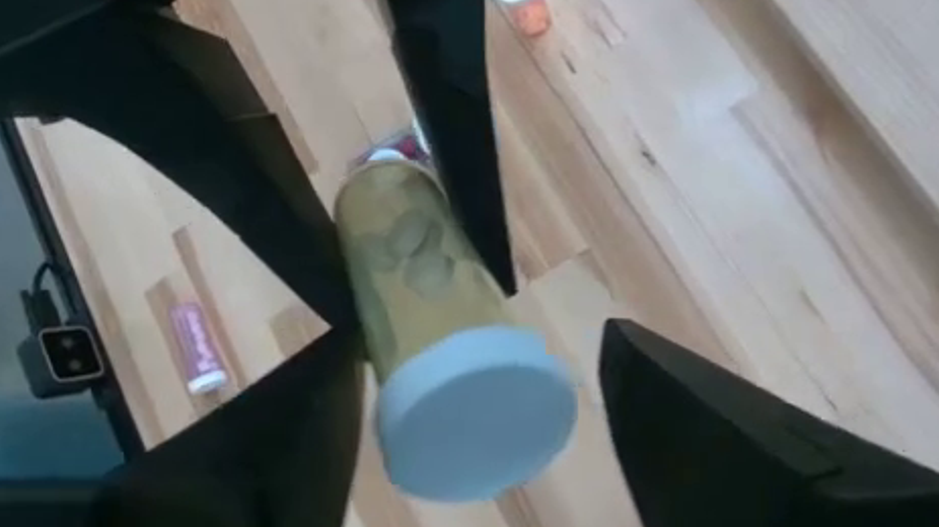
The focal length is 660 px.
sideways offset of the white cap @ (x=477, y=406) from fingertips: left by 0.3 cm
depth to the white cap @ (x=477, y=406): 8.8 cm
